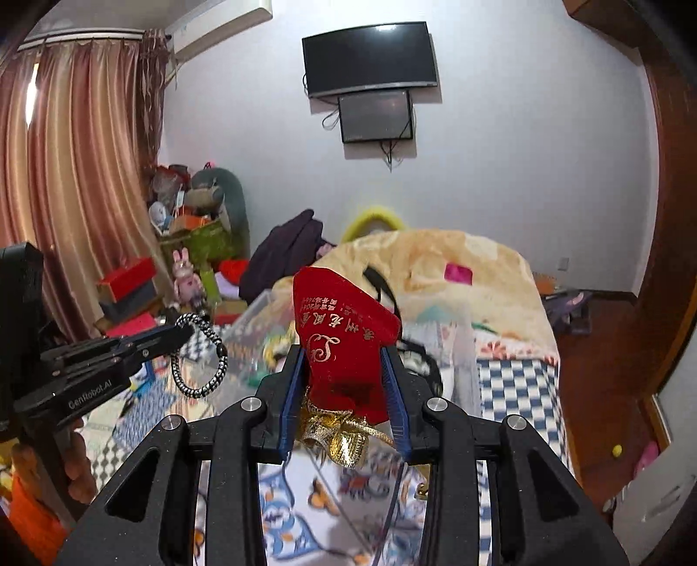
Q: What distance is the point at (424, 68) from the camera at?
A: Depth: 103 cm.
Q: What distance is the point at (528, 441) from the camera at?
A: Depth: 5 cm.
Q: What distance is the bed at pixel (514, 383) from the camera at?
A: Depth: 25 cm.
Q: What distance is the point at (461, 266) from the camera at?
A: Depth: 74 cm.
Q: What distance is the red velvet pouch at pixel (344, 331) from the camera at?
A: Depth: 12 cm.
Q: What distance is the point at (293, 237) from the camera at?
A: Depth: 100 cm.
